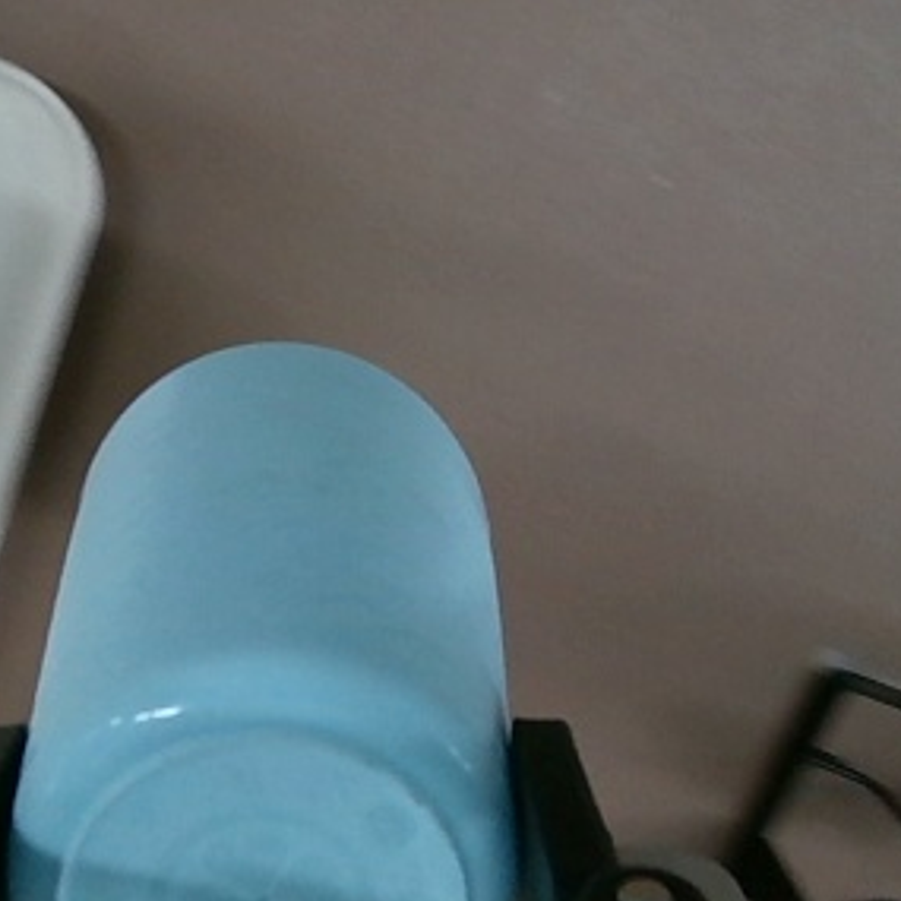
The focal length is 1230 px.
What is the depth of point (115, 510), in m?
0.173
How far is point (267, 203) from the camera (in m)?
0.337
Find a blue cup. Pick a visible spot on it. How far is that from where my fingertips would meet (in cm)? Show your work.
Where the fingertips would meet: at (271, 777), depth ~ 16.4 cm
Blue cup: at (263, 845), depth ~ 13.1 cm
Forward = object depth - fingertip depth = 13.1 - 16.4 = -3.3 cm
Right of the fingertips ~ 0.1 cm
Down from the fingertips ~ -0.5 cm
Straight-line distance = sqrt(forward**2 + right**2 + down**2) = sqrt((-3.3)**2 + 0.1**2 + (-0.5)**2) = 3.3 cm
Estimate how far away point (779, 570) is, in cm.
36.8
